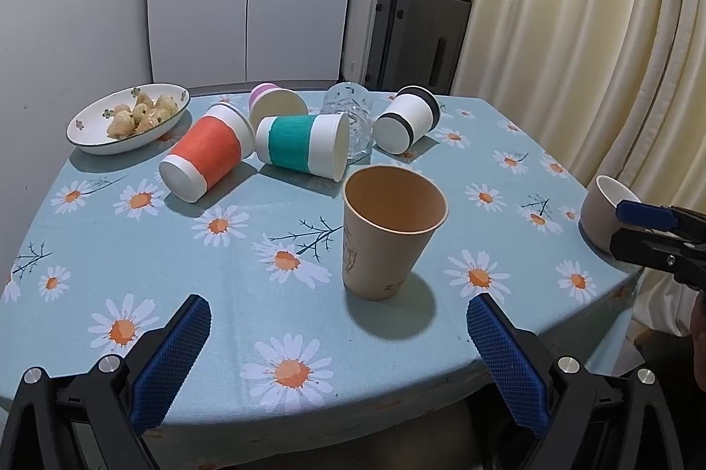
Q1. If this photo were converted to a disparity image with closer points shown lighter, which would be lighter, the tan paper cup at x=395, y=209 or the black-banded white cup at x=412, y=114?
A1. The tan paper cup.

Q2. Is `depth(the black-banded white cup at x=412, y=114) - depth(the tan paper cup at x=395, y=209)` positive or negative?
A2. Positive.

